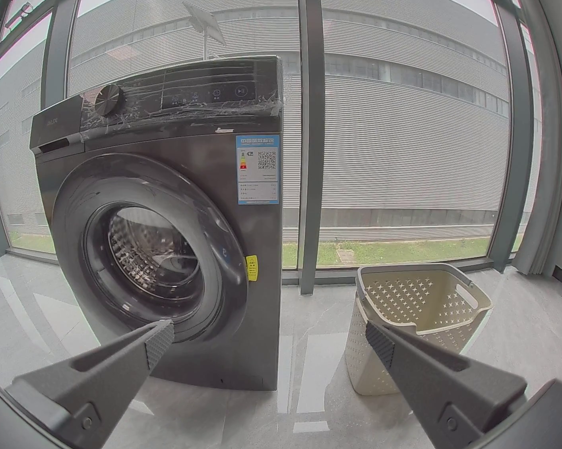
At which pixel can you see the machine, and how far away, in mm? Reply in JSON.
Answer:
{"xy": [159, 232], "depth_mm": 425}

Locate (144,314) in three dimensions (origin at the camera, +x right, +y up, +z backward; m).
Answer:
(-0.336, -0.229, -0.430)

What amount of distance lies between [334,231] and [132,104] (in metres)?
0.962

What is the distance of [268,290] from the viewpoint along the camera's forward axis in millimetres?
394

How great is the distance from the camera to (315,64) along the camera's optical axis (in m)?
0.681

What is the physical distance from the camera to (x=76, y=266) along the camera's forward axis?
35.0cm

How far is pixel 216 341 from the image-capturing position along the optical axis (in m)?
0.447

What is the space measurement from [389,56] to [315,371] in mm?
1329

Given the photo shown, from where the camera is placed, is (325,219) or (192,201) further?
(325,219)

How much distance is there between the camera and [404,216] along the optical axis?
1.051 meters

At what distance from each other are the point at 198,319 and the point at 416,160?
1117 millimetres

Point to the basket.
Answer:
[418,319]

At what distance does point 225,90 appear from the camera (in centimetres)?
26.6

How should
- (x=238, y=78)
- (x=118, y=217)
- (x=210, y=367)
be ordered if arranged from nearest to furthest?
(x=238, y=78) < (x=118, y=217) < (x=210, y=367)

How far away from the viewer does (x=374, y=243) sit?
1102mm

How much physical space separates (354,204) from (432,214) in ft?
1.777

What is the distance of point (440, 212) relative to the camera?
105.0 cm

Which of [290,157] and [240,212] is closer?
[240,212]

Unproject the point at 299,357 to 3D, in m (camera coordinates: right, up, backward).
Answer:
(0.073, -0.487, -0.680)
